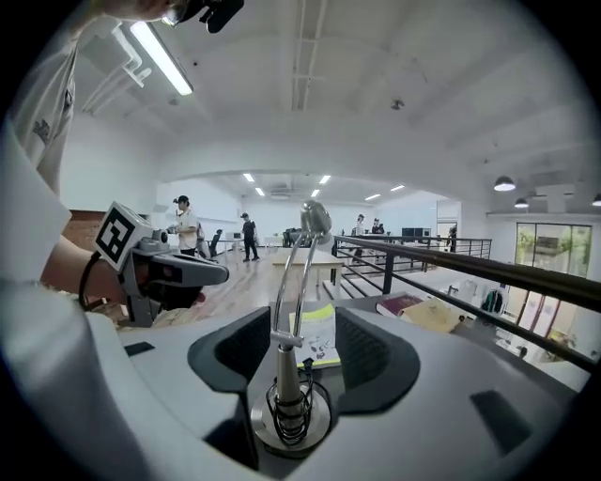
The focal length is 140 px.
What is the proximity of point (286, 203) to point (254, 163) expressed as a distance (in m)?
3.211

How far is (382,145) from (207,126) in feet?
11.791

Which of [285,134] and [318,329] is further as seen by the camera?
[285,134]

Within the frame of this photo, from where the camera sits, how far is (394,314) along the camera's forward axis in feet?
1.558

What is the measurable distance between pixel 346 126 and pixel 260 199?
13.425ft

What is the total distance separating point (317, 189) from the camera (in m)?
5.210

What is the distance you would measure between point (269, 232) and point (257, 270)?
2140 mm

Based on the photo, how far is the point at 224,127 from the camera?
2.131 m

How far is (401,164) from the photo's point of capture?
2497 millimetres

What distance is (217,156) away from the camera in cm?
219.8

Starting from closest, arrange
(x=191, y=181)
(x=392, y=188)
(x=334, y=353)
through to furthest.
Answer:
1. (x=334, y=353)
2. (x=191, y=181)
3. (x=392, y=188)

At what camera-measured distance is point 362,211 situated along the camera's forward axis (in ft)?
17.850

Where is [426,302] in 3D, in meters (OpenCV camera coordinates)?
(0.519, 0.265, 0.450)

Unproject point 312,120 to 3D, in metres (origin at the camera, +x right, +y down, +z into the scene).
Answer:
(0.185, -2.242, 2.237)

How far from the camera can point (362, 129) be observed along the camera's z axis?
2.294 meters

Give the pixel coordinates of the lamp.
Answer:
(286, 376)

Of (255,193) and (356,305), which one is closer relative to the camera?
(356,305)

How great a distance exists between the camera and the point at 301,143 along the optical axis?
2306mm
